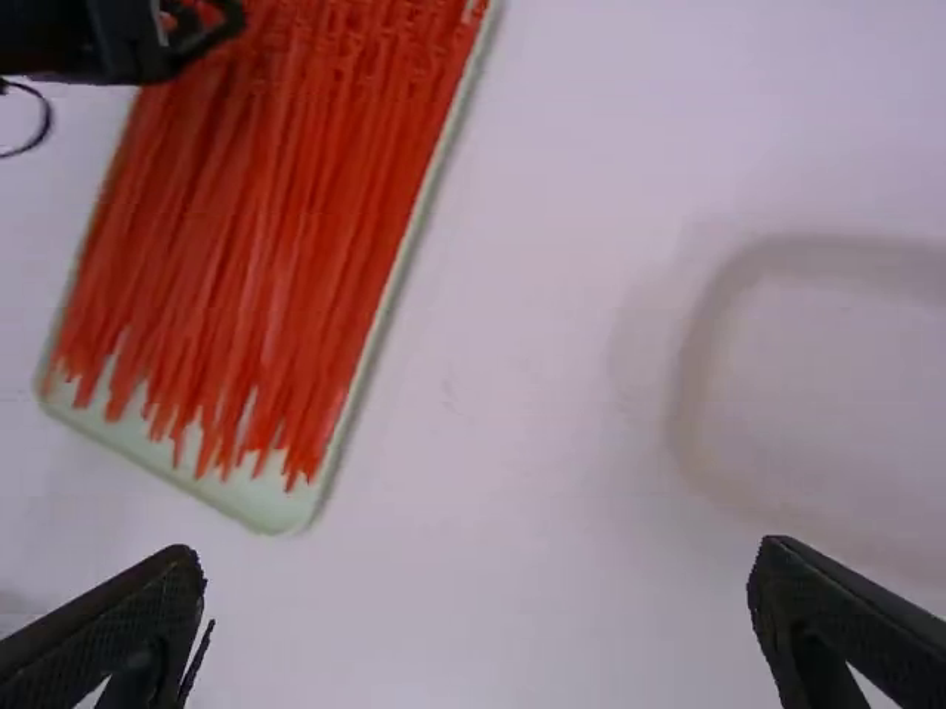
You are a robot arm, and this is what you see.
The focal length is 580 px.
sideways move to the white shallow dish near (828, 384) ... 163 mm right
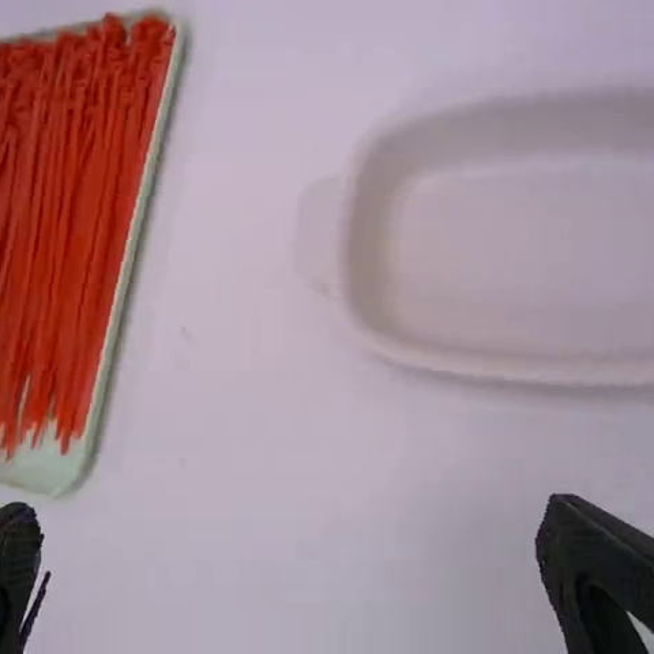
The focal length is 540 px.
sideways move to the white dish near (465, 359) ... 80 mm right
